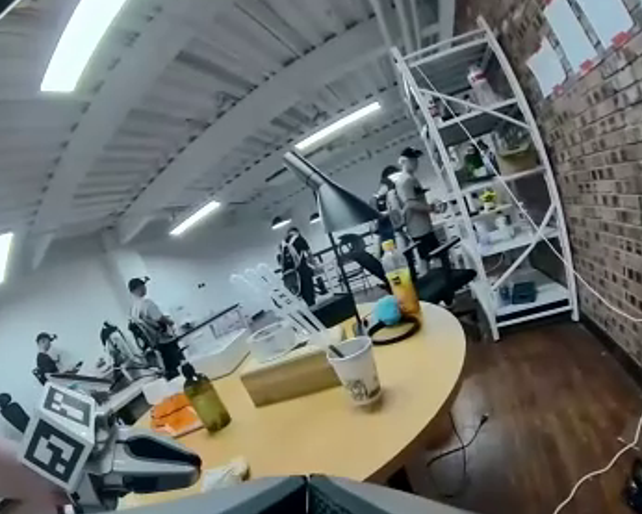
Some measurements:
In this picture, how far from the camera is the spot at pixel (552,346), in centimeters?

138.4 centimeters

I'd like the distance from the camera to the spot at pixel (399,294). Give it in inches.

29.2 inches

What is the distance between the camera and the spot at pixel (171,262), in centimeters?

463.6 centimeters

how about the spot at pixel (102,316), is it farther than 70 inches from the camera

yes

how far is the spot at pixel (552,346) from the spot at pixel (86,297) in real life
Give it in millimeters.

5623 millimeters

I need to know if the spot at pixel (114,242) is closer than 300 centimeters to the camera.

no

